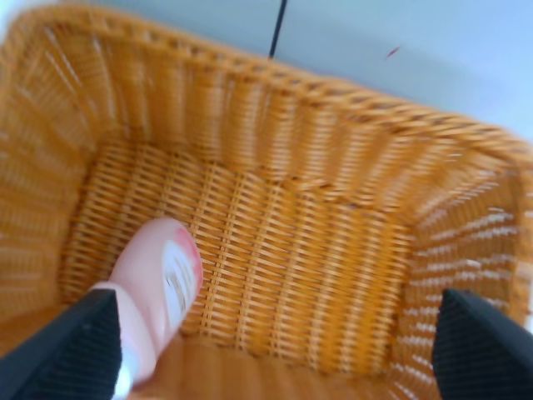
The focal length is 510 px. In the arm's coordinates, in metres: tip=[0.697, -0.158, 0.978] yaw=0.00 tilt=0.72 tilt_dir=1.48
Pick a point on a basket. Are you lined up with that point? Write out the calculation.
Basket: at (336, 202)
Where the gripper would land if lowered vertically: (233, 354)
Offset right in the picture: about 0.073 m
Offset up in the picture: about 0.105 m
Picture right, in the arm's axes = (cos(yaw), sin(yaw)) = (cos(0.00), sin(0.00)) = (1.000, 0.000)
Picture up, in the arm's axes = (-sin(yaw), cos(yaw)) = (0.000, 1.000)
Move = offset right * picture right + offset up * picture up = 0.073 * (1.000, 0.000) + 0.105 * (0.000, 1.000) = (0.073, 0.105) m
Target = tip + move = (0.697, -0.158) + (0.073, 0.105) = (0.770, -0.053) m
Distance to move = sqrt(0.073^2 + 0.105^2) = 0.128 m
Lined up (within 0.02 m)? 0.128 >= 0.02, so no
